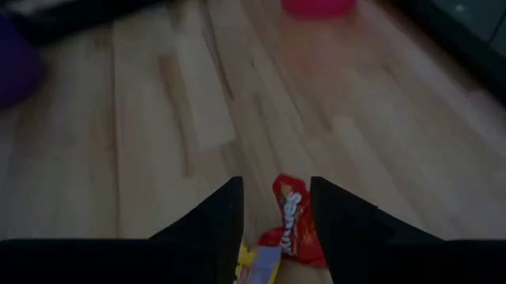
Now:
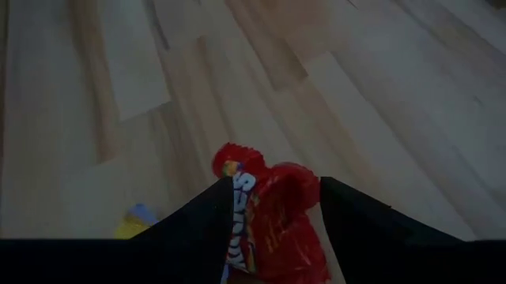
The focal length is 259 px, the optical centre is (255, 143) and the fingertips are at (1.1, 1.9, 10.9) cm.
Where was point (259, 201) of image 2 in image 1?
[302, 211]
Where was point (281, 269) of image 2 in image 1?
[311, 255]
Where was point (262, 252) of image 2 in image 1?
[300, 242]
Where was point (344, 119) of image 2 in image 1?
[357, 162]
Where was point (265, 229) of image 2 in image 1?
[303, 228]
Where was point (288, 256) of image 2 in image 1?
[315, 248]
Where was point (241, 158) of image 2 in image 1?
[292, 183]
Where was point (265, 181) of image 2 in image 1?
[306, 198]
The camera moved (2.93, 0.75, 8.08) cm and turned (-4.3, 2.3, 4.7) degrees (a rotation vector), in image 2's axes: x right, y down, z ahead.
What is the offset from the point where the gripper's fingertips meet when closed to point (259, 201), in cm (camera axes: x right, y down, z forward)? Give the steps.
Same point in image 1: (302, 211)
Lens distortion: small
With the camera's turn undone = (302, 211) rotated by (4.3, -2.3, -4.7) degrees = (295, 187)
Disparity in x = 295 - 259 = 36 px
Pixels from centre = 295 - 255 = 40 px
Depth = (focal length * move right - pixels from centre * move ahead) / disparity = (259 * 2.93 - 40 * 8.08) / 36 = (758.87 - 323.2) / 36 = 435.67 / 36 = 12.1 cm
Right of the camera = (x - centre x) * depth / focal length = (259 - 255) * 12.1 / 259 = 0.2 cm
Down from the camera = (y - centre y) * depth / focal length = (201 - 143) * 12.1 / 259 = 2.7 cm
Offset = (right, down, depth) - fingertips = (0.2, 2.7, 12.1) - (1.1, 1.9, 10.9) = (-0.9, 0.8, 1.2) cm
Between the fingers? maybe
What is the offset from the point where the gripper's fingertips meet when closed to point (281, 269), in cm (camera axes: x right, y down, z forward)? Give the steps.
Same point in image 1: (311, 255)
Lens distortion: small
With the camera's turn undone = (311, 255) rotated by (4.3, -2.3, -4.7) degrees = (307, 228)
Disparity in y = 228 - 269 = -41 px
Pixels from centre = 228 - 143 = 85 px
Depth = (focal length * move down - pixels from centre * move ahead) / disparity = (259 * 0.75 - 85 * 8.08) / (-41) = (194.25 - 686.8) / (-41) = -492.55 / (-41) = 12.0 cm
Right of the camera = (x - centre x) * depth / focal length = (281 - 255) * 12.0 / 259 = 1.2 cm
Down from the camera = (y - centre y) * depth / focal length = (269 - 143) * 12.0 / 259 = 5.8 cm
Offset = (right, down, depth) - fingertips = (1.2, 5.8, 12.0) - (1.1, 1.9, 10.9) = (0.1, 3.9, 1.1) cm
Between the fingers? no
